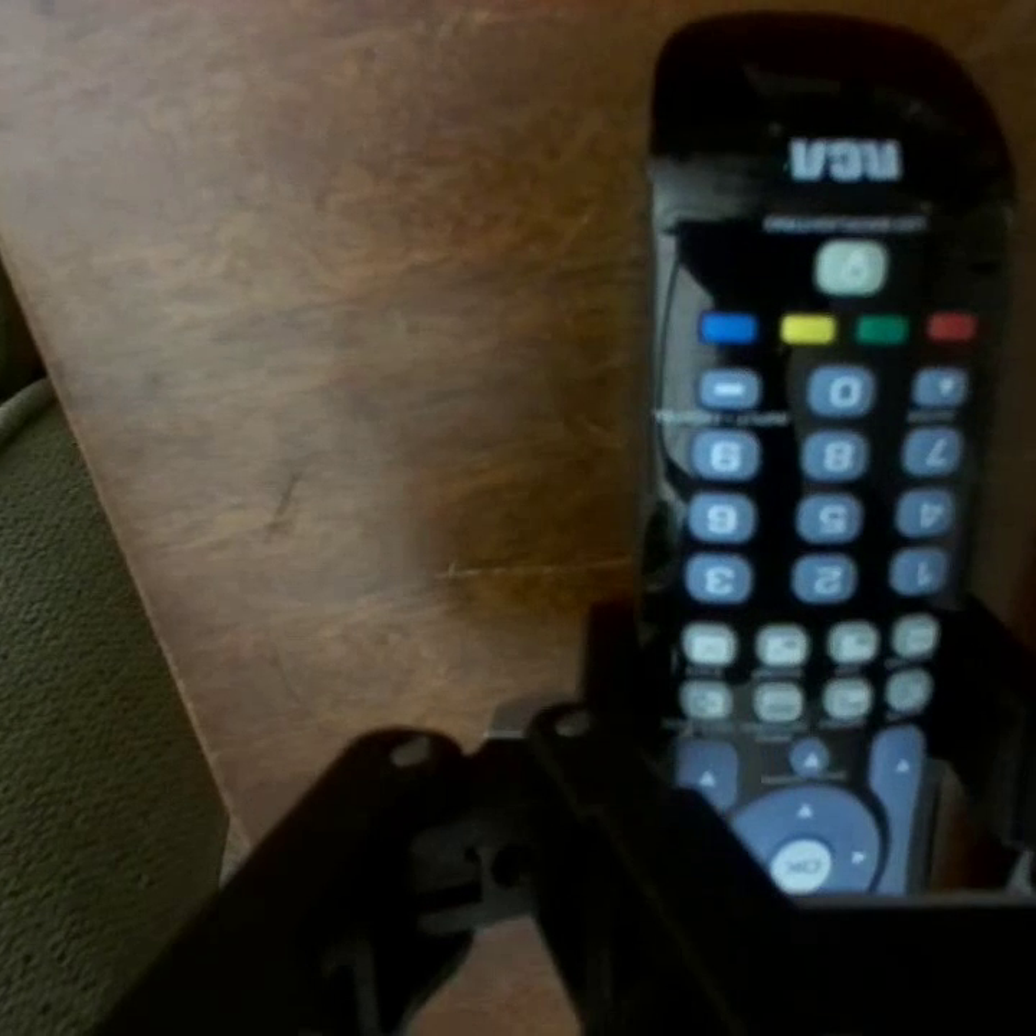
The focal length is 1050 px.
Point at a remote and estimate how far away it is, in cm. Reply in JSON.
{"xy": [833, 192], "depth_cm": 12.7}
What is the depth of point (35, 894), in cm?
23.9
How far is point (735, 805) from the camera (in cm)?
15.2
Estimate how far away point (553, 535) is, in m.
0.172
